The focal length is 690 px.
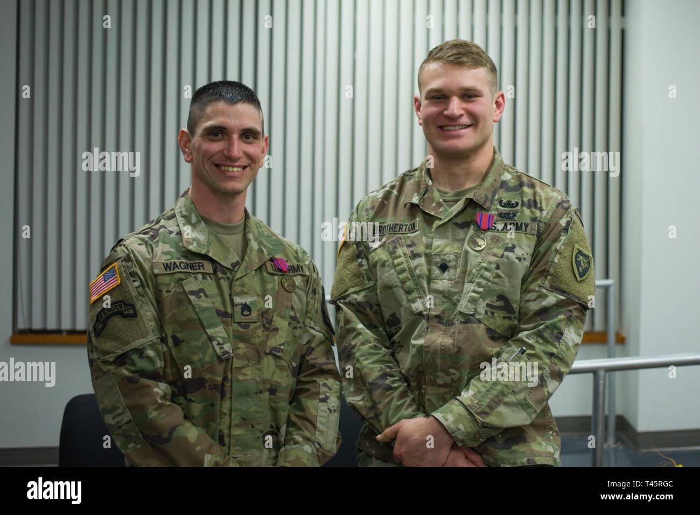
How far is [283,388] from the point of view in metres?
1.95

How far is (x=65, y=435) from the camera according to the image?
239 centimetres

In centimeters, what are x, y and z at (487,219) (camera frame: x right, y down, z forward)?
(39, -11, 198)

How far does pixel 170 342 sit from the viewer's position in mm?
1849

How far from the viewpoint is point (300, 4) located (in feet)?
13.8

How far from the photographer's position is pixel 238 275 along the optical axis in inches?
75.5

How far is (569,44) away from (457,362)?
3094mm

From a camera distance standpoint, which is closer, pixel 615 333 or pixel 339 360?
pixel 339 360

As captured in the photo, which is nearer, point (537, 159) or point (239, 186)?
point (239, 186)

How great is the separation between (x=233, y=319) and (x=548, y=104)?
311 centimetres

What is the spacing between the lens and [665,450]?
158 inches

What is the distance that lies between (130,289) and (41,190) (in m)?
2.58

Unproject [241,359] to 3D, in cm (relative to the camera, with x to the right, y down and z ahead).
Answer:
(-30, 28, 190)

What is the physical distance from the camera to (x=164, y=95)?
4137 millimetres

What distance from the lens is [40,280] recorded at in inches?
159

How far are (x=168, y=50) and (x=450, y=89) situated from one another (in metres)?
2.67

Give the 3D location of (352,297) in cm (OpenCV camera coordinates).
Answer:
(1, 12, 204)

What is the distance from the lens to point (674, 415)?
165 inches

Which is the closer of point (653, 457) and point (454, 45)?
point (454, 45)

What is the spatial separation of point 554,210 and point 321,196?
8.16 feet

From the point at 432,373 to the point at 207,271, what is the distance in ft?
2.26
